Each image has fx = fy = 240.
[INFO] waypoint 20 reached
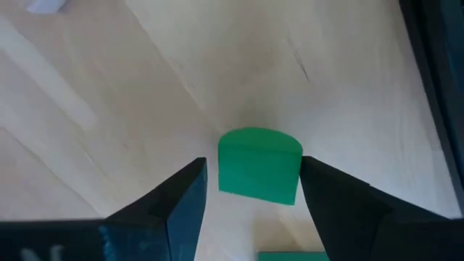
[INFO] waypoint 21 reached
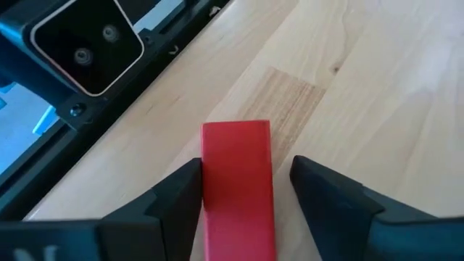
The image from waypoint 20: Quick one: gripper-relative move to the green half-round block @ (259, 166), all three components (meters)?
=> Shift 0.002 metres right, 0.002 metres up and 0.001 metres back.
